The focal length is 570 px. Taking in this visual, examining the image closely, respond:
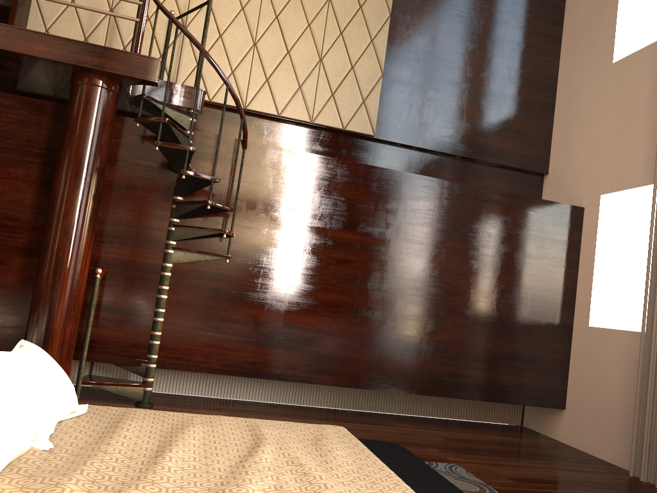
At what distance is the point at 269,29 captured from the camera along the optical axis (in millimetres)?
5059

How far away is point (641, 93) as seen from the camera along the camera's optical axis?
462 cm

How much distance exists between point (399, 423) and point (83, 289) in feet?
8.88

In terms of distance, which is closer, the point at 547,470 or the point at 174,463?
the point at 174,463

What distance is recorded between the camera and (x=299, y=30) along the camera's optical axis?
16.8 feet

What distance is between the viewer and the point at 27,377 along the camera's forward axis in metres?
1.75

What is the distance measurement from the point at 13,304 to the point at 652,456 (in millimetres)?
4512

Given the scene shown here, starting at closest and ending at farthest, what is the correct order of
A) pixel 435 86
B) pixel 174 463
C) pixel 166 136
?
pixel 174 463 < pixel 166 136 < pixel 435 86

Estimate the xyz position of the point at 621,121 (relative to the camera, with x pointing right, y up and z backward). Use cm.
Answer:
(247, 105, -480)

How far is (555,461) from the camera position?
164 inches

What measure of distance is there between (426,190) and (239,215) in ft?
5.12

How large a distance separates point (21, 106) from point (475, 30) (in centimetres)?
411

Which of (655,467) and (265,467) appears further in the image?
(655,467)

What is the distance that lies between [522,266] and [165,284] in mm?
2963

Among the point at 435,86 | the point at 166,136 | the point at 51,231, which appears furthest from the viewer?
the point at 435,86

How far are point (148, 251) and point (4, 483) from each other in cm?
289

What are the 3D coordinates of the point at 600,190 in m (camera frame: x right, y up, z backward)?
(2.35, 0.48, -4.92)

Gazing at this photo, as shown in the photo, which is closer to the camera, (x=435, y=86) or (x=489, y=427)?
(x=489, y=427)

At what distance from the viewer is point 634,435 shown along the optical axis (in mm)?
4026

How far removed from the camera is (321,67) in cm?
516

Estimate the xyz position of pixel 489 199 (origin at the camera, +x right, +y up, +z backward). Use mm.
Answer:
(1374, 403, -4864)

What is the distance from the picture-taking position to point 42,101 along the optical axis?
4046 millimetres

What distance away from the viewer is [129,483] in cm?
150
